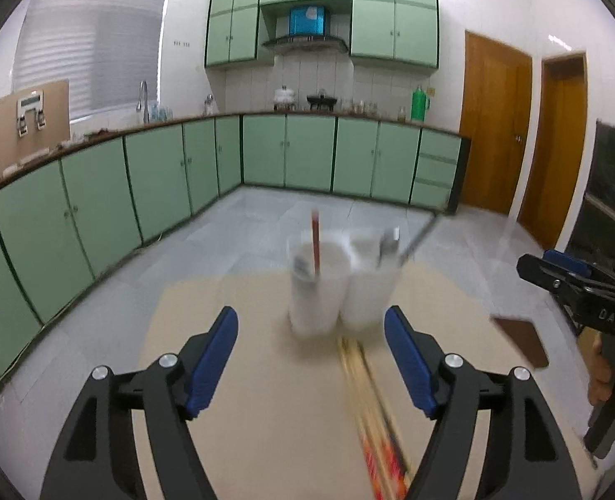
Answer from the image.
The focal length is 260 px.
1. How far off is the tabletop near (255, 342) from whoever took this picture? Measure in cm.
32.7
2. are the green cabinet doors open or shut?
they look shut
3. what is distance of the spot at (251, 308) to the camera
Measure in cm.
38.2
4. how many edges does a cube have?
twelve edges
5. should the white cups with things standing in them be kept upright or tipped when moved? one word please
upright
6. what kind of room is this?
it's a kitchen with green cabinets, a tiled wall and a pale table in front.
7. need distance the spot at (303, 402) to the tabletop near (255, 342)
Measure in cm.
11.0
